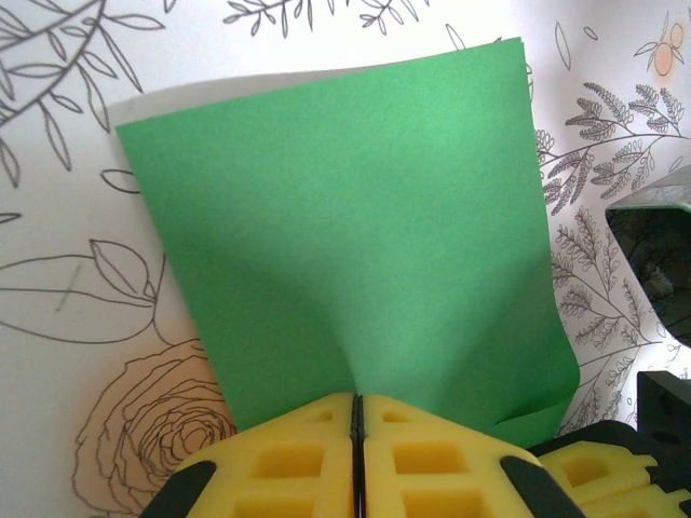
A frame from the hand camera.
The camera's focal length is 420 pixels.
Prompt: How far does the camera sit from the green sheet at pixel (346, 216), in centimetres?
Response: Roughly 8.6 cm.

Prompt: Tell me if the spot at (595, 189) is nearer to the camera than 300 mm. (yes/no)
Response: Yes.

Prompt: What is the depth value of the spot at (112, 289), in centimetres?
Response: Roughly 6.7 cm.

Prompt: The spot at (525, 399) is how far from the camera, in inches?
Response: Roughly 5.0 in.

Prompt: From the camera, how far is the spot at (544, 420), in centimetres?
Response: Roughly 12.9 cm.

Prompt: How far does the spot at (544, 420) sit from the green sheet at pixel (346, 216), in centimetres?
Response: Roughly 9.5 cm.

